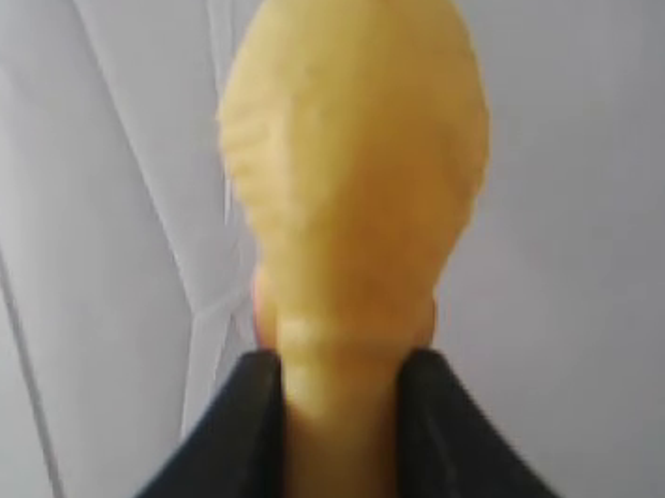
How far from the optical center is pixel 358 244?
0.336 feet

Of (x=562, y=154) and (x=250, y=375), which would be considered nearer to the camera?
(x=250, y=375)

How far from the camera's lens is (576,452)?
0.410 meters

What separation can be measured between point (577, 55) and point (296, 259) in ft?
1.014

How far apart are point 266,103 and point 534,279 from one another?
0.313m

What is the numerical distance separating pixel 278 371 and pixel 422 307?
19 millimetres

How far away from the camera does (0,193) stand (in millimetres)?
473

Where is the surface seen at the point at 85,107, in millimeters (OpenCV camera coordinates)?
(-122, -70, 451)

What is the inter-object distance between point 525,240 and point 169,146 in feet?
0.569

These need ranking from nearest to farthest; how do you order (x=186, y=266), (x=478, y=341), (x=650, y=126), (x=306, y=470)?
1. (x=306, y=470)
2. (x=650, y=126)
3. (x=478, y=341)
4. (x=186, y=266)

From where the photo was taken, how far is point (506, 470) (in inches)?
3.48

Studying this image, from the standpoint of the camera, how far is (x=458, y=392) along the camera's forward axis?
0.344 feet

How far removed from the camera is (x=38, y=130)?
46.1cm

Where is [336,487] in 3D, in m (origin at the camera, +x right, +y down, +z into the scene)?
(0.000, 0.025, 0.101)

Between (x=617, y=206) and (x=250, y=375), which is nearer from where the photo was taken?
(x=250, y=375)

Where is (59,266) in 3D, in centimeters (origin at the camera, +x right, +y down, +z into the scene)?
(-13.8, 0.9, 47.0)

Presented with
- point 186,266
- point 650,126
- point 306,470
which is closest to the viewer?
point 306,470

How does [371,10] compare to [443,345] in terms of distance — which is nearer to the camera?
[371,10]

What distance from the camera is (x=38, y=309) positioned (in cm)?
47.8

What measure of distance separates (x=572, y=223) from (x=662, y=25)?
8.9 centimetres

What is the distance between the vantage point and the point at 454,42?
109mm

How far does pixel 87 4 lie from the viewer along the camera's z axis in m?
0.443

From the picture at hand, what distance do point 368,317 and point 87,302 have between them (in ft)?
1.266
